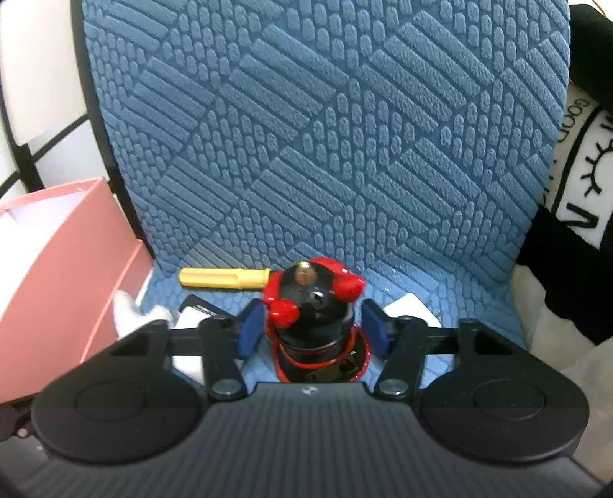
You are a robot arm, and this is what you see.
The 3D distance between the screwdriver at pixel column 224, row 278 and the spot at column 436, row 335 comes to 204 millimeters.
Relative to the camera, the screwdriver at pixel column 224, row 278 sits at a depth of 250 millimeters.
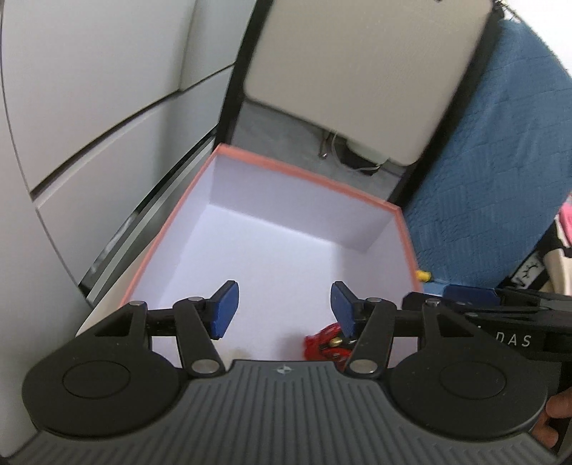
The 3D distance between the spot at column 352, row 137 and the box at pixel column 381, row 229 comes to 166 millimeters.
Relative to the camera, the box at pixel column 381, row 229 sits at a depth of 446 millimeters.
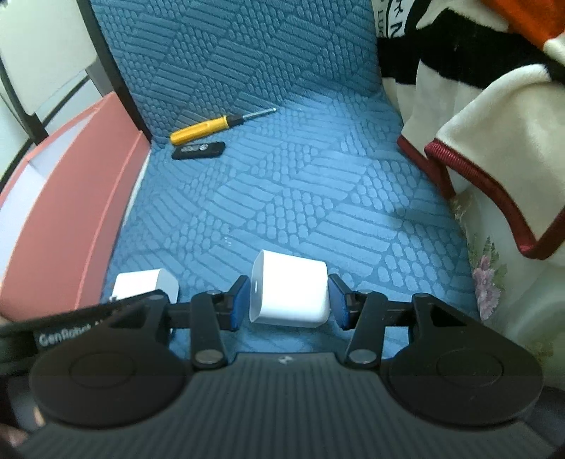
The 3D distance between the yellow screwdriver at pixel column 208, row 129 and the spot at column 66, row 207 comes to 222 millimeters.
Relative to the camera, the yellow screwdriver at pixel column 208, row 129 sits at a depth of 351 millimeters.
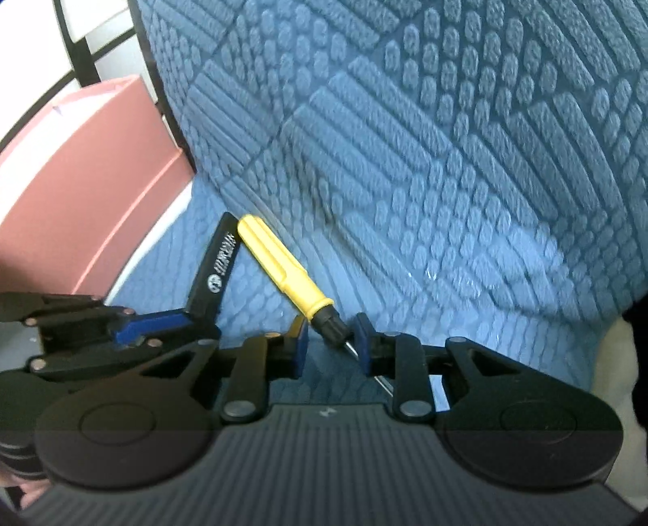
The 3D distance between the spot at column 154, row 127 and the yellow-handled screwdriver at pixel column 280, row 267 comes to 158 millimeters.
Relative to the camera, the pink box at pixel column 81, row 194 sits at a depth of 159 millimeters.
